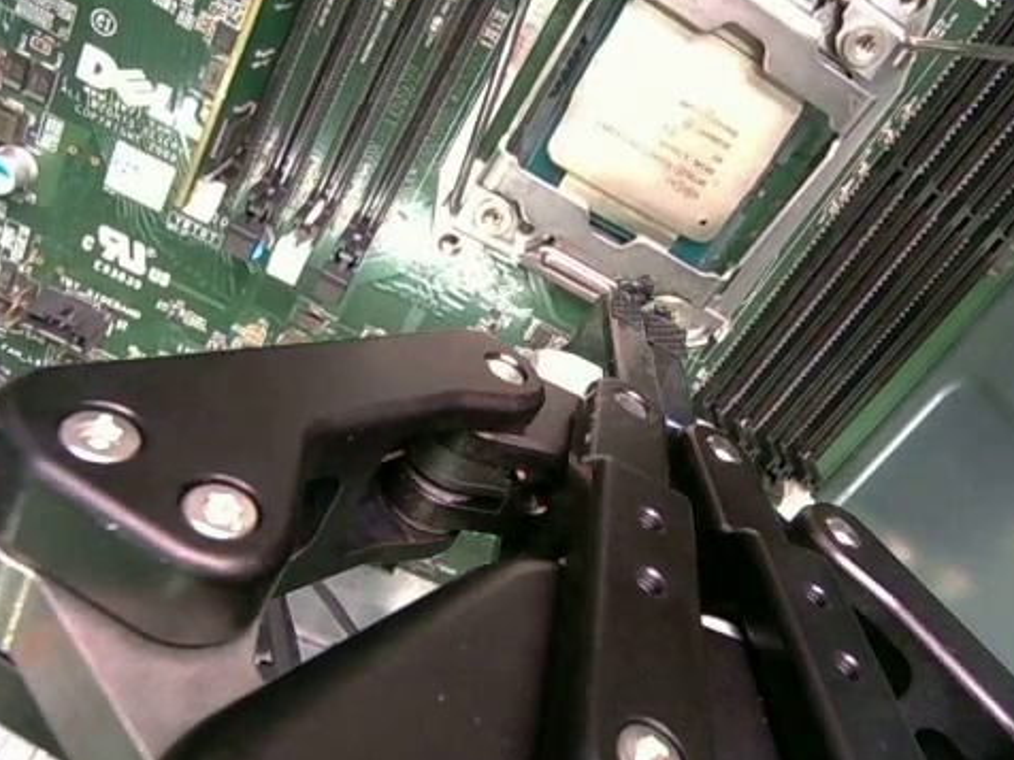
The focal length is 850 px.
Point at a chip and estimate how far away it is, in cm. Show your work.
Position in the image: (676, 122)
Edge pixels: (614, 221), (724, 39)
Size in the image = √((724 - 614)² + (221 - 39)²) = 213 px
True size ≈ 4.3 cm
Distance = focal length · true size / size in the image = 850 · 4.3 / 213 = 17.2 cm
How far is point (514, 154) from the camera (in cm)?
17.9
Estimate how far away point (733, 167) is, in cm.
17.8
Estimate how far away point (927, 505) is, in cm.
19.5
